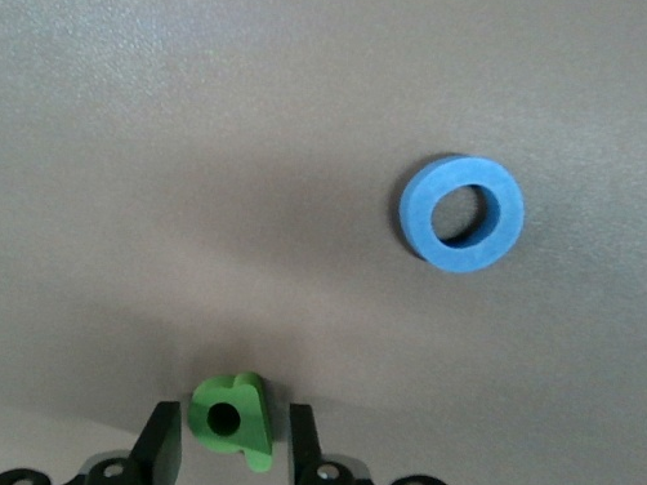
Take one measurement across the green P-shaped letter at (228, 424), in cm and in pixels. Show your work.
True size ~ 2.5 cm
Edges: (192, 430), (269, 419)
Size in the image = sqrt((269 - 192)**2 + (430 - 419)**2) = 78 px
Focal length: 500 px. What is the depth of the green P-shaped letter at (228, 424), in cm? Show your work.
Depth = focal length * true size / size in the image = 500 * 2.5 / 78 = 16.0 cm
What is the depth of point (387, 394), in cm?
16.1
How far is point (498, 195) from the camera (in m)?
0.137
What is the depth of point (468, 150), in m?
0.141
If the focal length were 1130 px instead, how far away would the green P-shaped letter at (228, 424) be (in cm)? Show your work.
Depth = focal length * true size / size in the image = 1130 * 2.5 / 78 = 36.2 cm
